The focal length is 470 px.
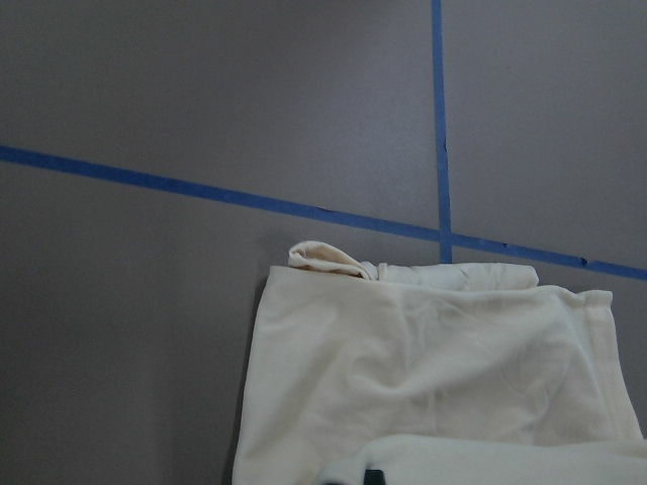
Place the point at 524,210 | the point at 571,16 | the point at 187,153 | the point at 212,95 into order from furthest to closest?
the point at 571,16 → the point at 524,210 → the point at 212,95 → the point at 187,153

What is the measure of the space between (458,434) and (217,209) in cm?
21.9

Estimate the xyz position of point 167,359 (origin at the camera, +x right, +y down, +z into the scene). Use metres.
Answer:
(-0.093, 0.067, 0.278)

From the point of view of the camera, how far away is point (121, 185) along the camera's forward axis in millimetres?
307

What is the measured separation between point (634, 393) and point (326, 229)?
0.889ft

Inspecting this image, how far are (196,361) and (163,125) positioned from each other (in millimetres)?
165

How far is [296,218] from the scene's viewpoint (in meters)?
0.333

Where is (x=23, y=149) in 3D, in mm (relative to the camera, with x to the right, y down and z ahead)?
(-191, -61, 298)

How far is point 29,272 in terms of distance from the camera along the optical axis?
0.275 metres

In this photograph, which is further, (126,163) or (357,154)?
(357,154)

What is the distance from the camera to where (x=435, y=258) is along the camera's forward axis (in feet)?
1.160

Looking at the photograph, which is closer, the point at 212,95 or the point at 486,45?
the point at 212,95

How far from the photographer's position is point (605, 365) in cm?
35.8

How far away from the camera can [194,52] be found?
357mm

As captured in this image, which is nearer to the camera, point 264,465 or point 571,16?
point 264,465

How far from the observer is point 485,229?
1.233ft

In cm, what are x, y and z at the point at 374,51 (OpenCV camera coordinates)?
(4.4, -16.8, 40.7)

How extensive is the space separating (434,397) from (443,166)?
184 mm

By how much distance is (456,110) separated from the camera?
41.1cm

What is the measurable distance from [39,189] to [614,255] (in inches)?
17.42

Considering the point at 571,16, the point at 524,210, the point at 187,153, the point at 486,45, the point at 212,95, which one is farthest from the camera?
the point at 571,16

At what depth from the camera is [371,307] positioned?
31.2 cm

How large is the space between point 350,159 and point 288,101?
66 millimetres
